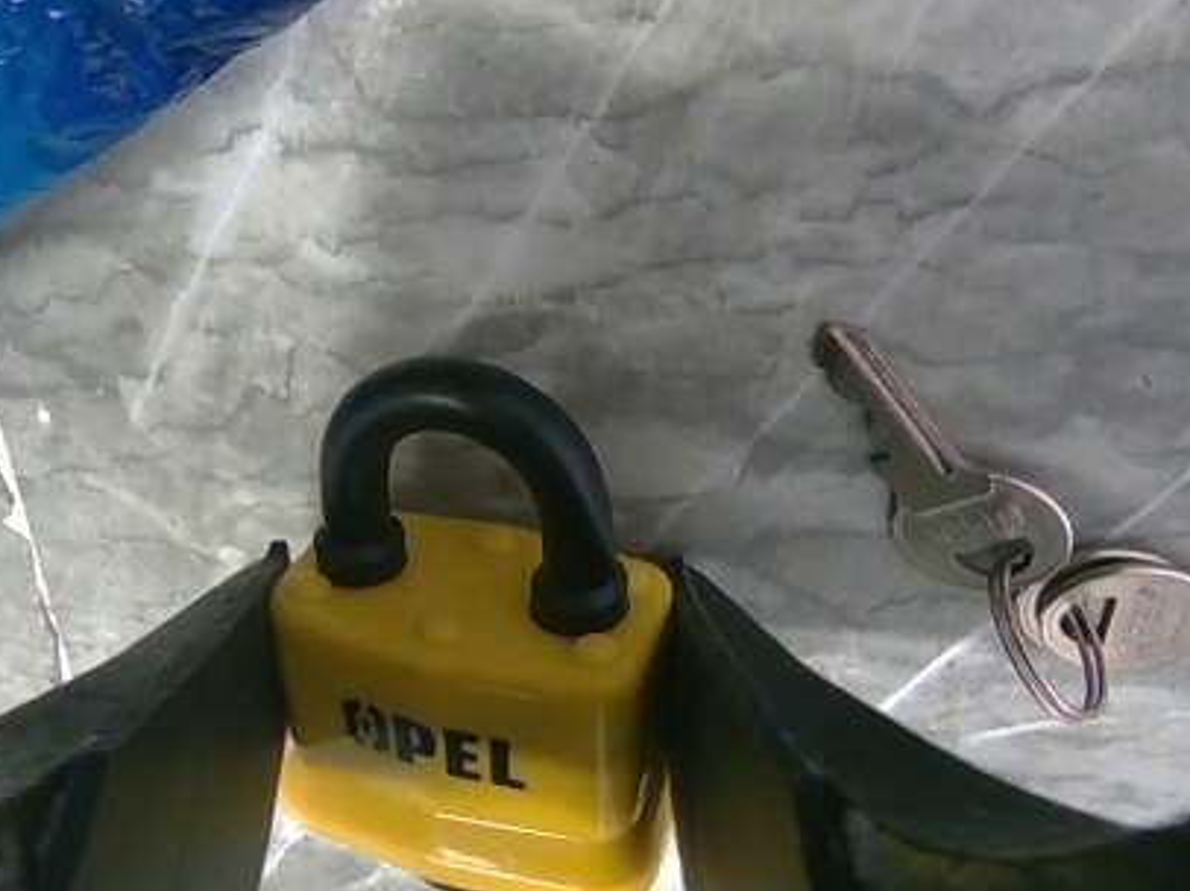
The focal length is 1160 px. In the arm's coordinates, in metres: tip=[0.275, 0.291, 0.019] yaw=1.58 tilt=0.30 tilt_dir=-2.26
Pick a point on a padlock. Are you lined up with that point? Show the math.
Padlock: pixel (467, 663)
Spot straight below the gripper: (475, 582)
Gap right in the picture ≈ 0.007 m
Gap up in the picture ≈ 0.016 m (as if seen from straight overhead; perspective puts the point's pixel below the landing spot)
Picture right, in the arm's axes = (cos(yaw), sin(yaw)) = (cos(1.58), sin(1.58)) = (-0.009, 1.000)
Picture up, in the arm's axes = (-sin(yaw), cos(yaw)) = (-1.000, -0.009)
Move = gap right × picture right + gap up × picture up = 0.007 × (-0.009, 1.000) + 0.016 × (-1.000, -0.009) = (-0.016, 0.007) m
New position = tip + move = (0.275, 0.291) + (-0.016, 0.007) = (0.259, 0.298) m
Distance to move = √((-0.016)² + 0.007²) = 0.017 m
Lined up (within 0.02 m)? 0.017 < 0.02, so yes
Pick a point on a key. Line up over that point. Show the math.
Key: pixel (959, 517)
Spot straight below the gripper: (475, 582)
Gap right in the picture ≈ 0.056 m
Gap up in the picture ≈ 0.019 m
Picture right, in the arm's axes = (cos(yaw), sin(yaw)) = (cos(1.58), sin(1.58)) = (-0.009, 1.000)
Picture up, in the arm's axes = (-sin(yaw), cos(yaw)) = (-1.000, -0.009)
Move = gap right × picture right + gap up × picture up = 0.056 × (-0.009, 1.000) + 0.019 × (-1.000, -0.009) = (-0.020, 0.056) m
New position = tip + move = (0.275, 0.291) + (-0.020, 0.056) = (0.255, 0.347) m
Distance to move = √((-0.020)² + 0.056²) = 0.059 m
Already lined up (within 0.02 m)? 0.059 ≥ 0.02, so no
